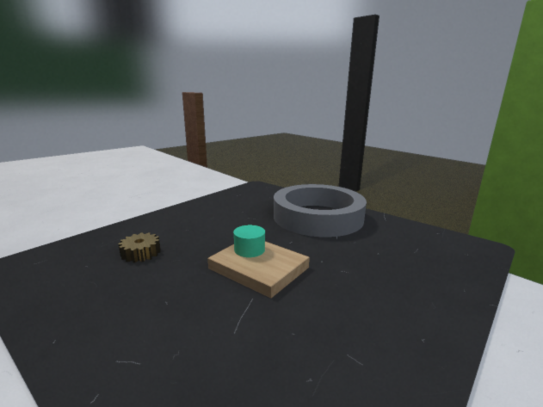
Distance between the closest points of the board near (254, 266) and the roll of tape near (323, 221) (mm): 49 mm
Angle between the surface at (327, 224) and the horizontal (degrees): 90°
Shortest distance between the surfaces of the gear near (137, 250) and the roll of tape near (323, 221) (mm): 124 mm
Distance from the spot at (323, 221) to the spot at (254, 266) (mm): 99 mm
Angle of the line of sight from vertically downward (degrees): 70°
